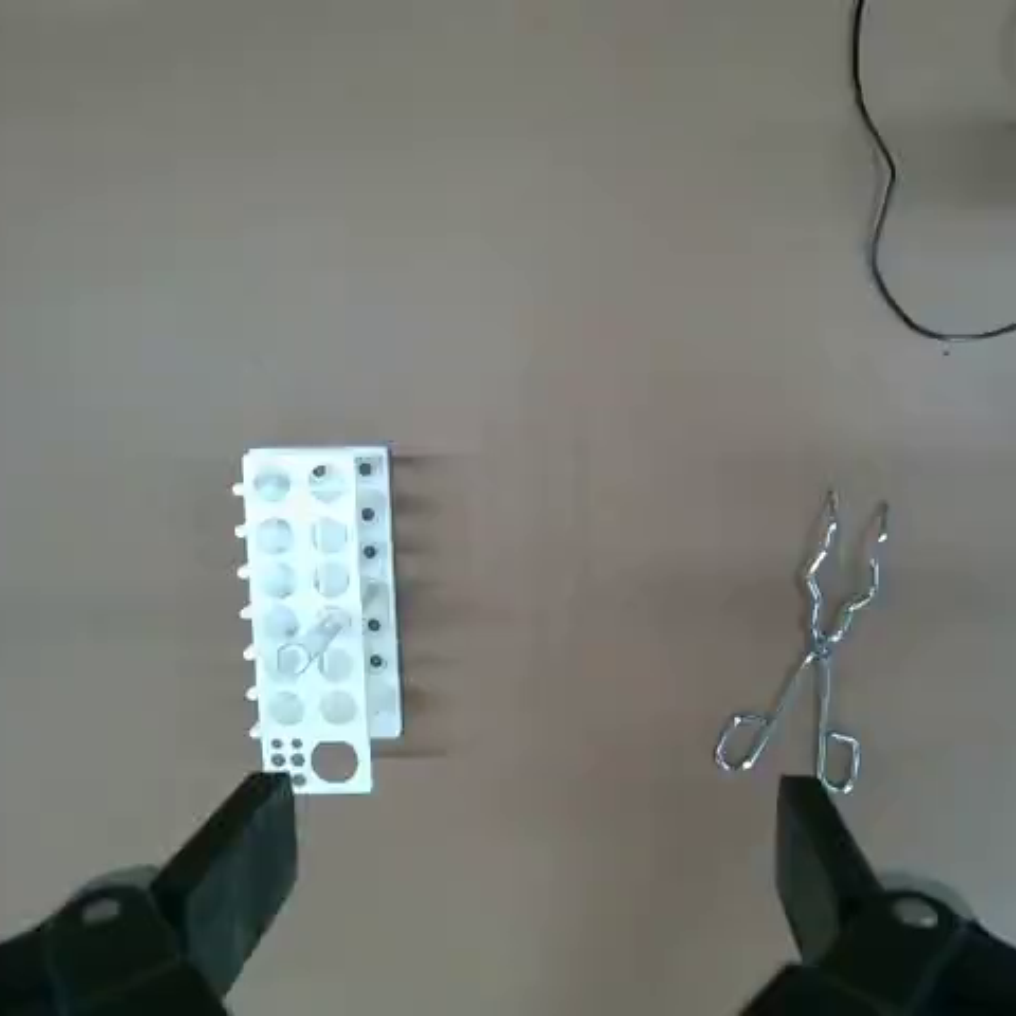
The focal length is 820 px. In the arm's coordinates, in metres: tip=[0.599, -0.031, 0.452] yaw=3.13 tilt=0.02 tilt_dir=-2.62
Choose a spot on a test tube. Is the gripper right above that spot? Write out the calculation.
Test tube: pixel (297, 655)
Where the gripper would land: (571, 518)
Error right in the picture ≈ -0.172 m
Error up in the picture ≈ -0.076 m
Picture right, in the arm's axes = (cos(yaw), sin(yaw)) = (cos(3.13), sin(3.13)) = (-1.000, 0.012)
Picture up, in the arm's axes = (-sin(yaw), cos(yaw)) = (-0.012, -1.000)
Move = error right · picture right + error up · picture up = -0.172 · (-1.000, 0.012) + (-0.076) · (-0.012, -1.000) = (0.173, 0.074) m
New position = tip + move = (0.599, -0.031) + (0.173, 0.074) = (0.772, 0.043) m
Length of the move = √(0.173² + 0.074²) = 0.188 m
Lined up (within 0.02 m)? 0.188 ≥ 0.02, so no
